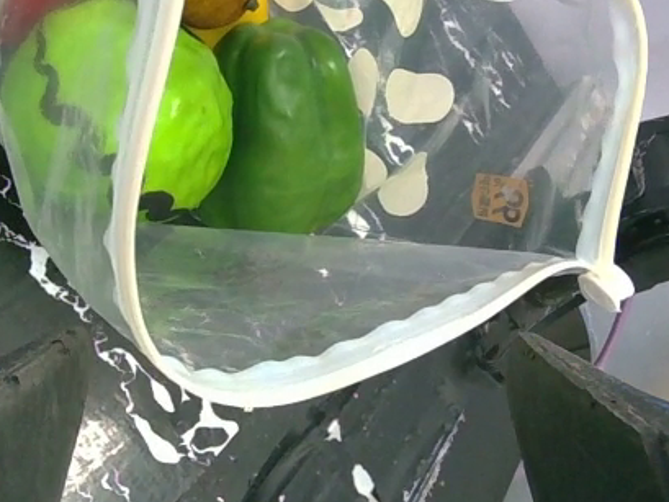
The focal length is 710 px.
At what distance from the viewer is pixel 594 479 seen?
0.351ft

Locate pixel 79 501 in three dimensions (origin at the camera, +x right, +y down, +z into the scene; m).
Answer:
(-0.092, 0.090, 0.249)

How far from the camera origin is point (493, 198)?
0.879 feet

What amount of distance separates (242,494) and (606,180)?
0.638 ft

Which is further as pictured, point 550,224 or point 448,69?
point 448,69

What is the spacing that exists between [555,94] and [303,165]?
4.07 inches

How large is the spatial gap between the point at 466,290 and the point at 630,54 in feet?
0.270

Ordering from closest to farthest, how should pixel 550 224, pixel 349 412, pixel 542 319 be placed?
1. pixel 550 224
2. pixel 349 412
3. pixel 542 319

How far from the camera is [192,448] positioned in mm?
288

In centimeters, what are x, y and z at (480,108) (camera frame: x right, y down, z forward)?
(5.4, -5.3, 26.8)

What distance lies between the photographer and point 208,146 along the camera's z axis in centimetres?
24.5

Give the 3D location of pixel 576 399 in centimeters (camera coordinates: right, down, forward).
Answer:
(3.9, 2.4, 11.4)

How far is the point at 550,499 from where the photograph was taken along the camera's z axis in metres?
0.125

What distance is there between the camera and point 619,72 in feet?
0.687

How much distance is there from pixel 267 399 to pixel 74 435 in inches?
1.57

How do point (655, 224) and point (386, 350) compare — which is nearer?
point (386, 350)

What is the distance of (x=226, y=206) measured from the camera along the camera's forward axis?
301 millimetres

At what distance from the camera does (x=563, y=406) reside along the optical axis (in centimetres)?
11.9

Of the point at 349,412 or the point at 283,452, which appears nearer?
the point at 283,452

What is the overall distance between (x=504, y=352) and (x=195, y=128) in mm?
281

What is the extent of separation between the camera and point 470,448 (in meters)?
0.409

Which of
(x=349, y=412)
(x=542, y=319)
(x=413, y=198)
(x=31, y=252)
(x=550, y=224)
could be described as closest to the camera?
(x=550, y=224)

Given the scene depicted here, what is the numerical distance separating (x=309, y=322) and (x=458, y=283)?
4.8cm
